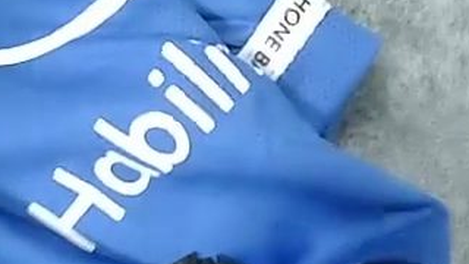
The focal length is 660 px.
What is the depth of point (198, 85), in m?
0.144
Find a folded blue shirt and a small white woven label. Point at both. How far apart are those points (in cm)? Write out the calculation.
Folded blue shirt: pixel (19, 134), depth ≈ 14.6 cm
Small white woven label: pixel (282, 30), depth ≈ 15.0 cm
Gap in the image plane ≈ 6.2 cm
Depth gap = 15.0 - 14.6 = 0.4 cm
Distance = sqrt(gap in the image plane^2 + depth gap^2) = sqrt(6.2^2 + 0.4^2) = 6.2 cm
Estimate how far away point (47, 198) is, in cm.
14.9
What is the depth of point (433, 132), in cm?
18.5
